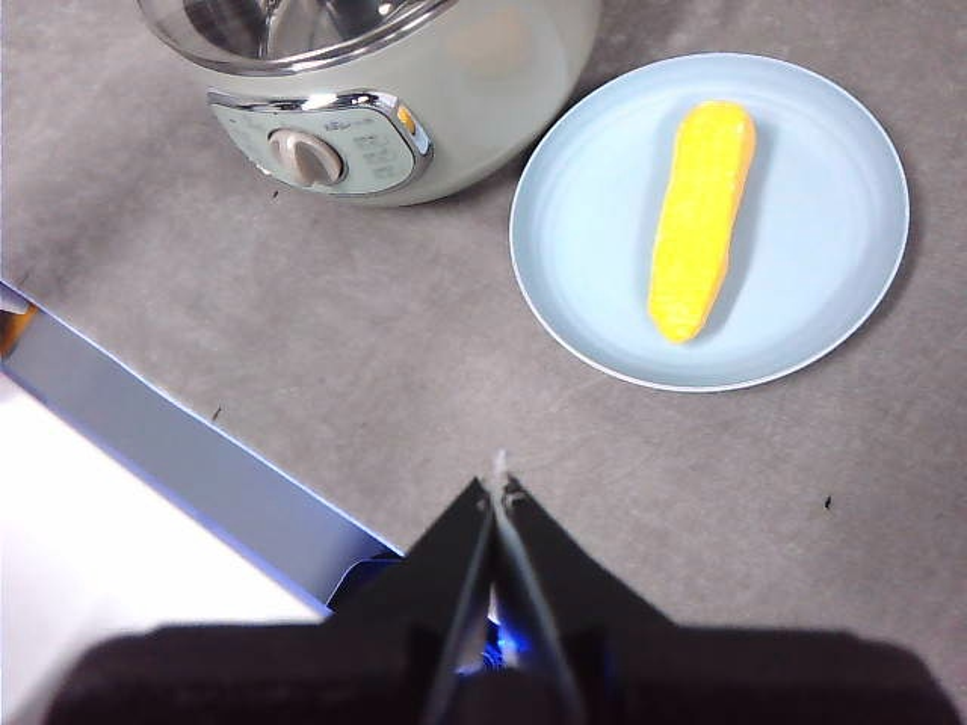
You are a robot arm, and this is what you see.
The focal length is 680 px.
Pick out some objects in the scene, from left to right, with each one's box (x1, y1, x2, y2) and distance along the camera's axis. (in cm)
- light blue plate: [511, 54, 910, 391]; 35.7 cm
- yellow corn cob: [648, 101, 755, 343]; 35.1 cm

